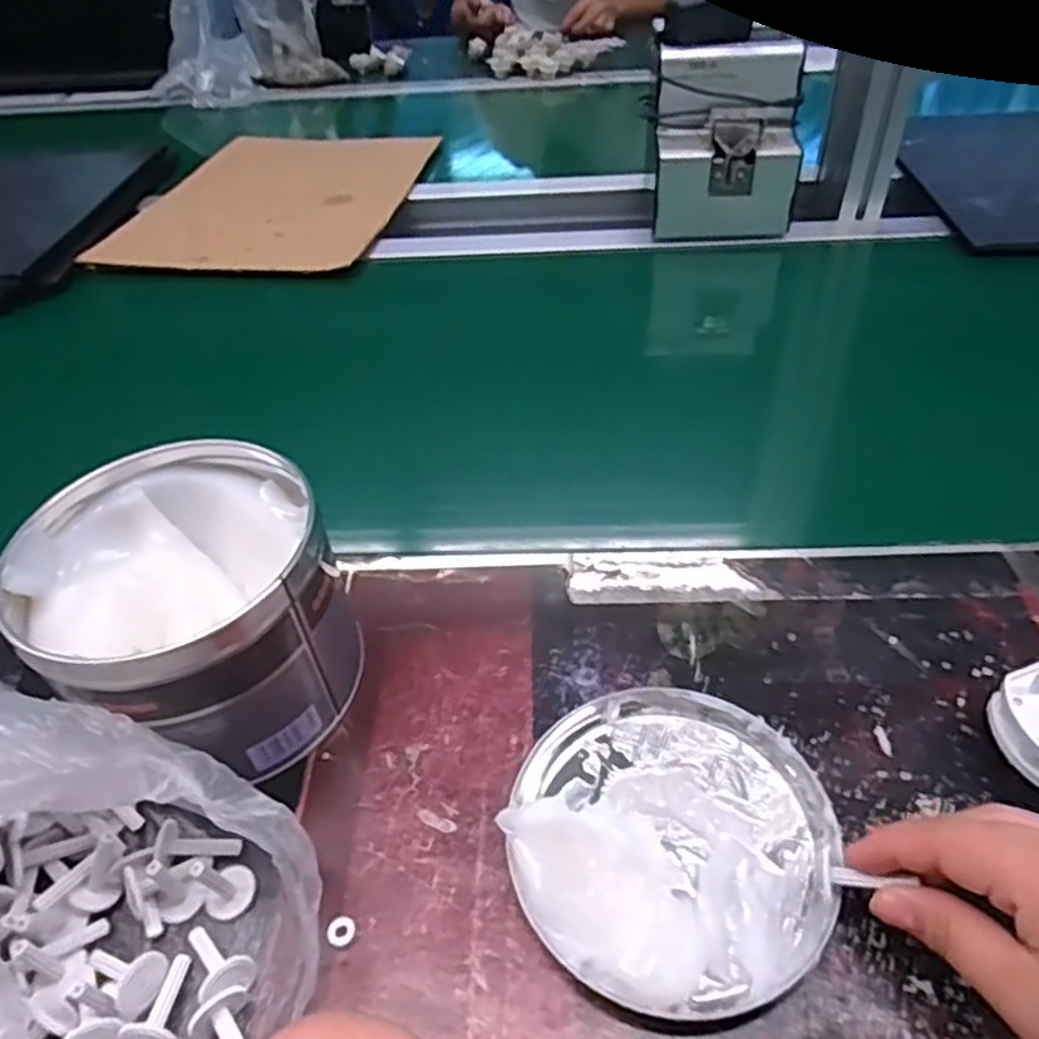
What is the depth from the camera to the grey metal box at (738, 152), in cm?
71.0
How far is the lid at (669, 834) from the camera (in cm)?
31.0
